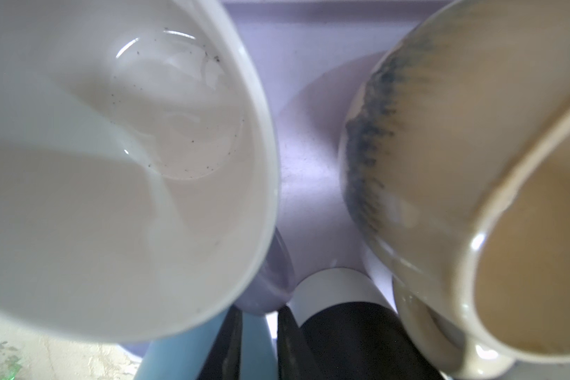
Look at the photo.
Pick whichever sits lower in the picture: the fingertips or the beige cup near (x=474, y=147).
the fingertips
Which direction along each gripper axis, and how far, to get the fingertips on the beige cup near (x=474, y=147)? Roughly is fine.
right by 4 cm, up by 7 cm, back by 2 cm
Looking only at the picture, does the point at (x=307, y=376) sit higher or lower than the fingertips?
lower
